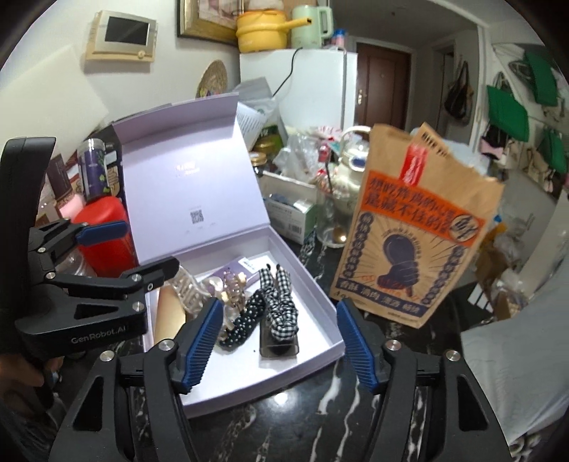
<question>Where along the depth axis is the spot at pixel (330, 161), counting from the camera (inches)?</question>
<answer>Roughly 25.5 inches from the viewpoint.</answer>
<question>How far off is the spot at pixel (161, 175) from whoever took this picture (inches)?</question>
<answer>12.1 inches.</answer>
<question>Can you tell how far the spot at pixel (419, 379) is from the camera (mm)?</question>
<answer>It's about 63 millimeters away.</answer>
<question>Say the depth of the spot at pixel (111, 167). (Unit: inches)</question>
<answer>The camera is 12.1 inches from the spot at pixel (111, 167).</answer>
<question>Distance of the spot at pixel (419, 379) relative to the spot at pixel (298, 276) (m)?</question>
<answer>I'd say 0.243 meters.</answer>
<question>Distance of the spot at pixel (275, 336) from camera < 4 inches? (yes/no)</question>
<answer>no</answer>
